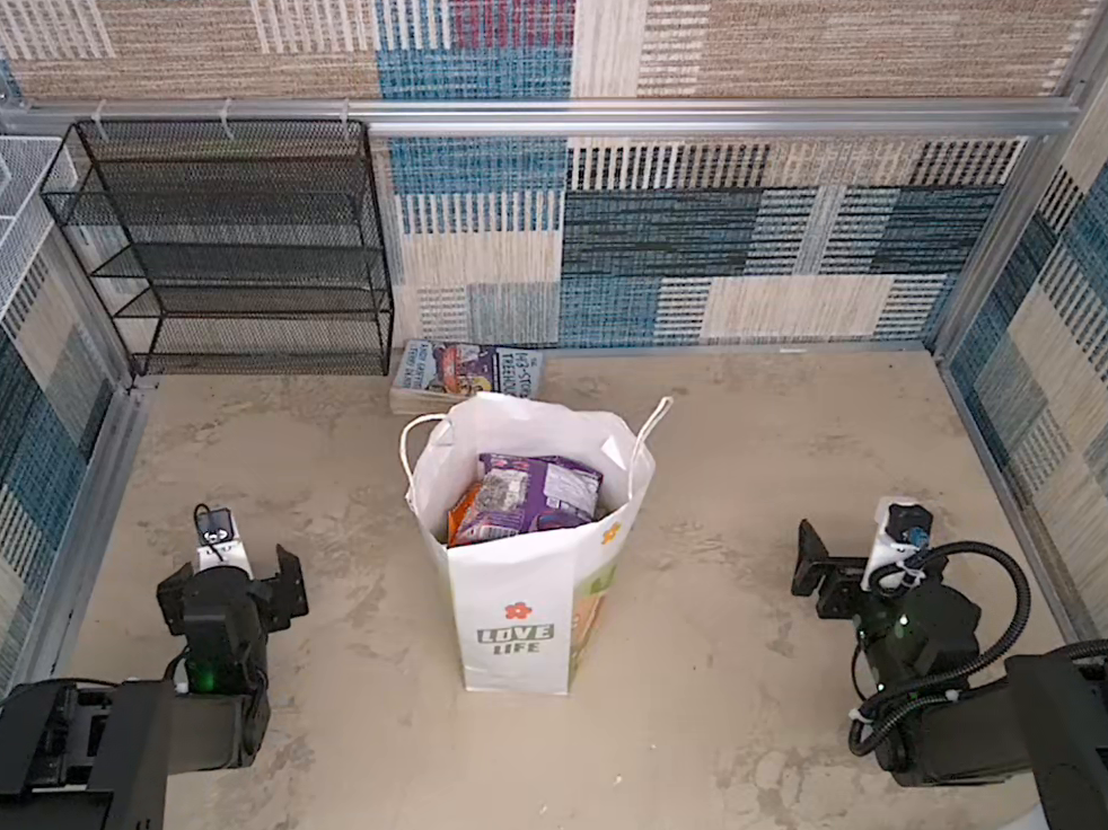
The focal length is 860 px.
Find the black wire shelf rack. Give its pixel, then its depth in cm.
(173, 217), 108.1 cm
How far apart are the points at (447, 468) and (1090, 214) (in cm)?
78.6
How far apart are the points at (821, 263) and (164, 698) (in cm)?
101.5
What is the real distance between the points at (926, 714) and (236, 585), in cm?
58.1
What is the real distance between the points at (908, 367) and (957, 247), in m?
0.179
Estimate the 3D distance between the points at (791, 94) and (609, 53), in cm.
22.6
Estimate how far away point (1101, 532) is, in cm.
97.1
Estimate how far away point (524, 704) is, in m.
0.902
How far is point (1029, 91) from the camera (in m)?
0.990
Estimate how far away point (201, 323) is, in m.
1.211
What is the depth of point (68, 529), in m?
1.109
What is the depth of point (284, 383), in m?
1.213
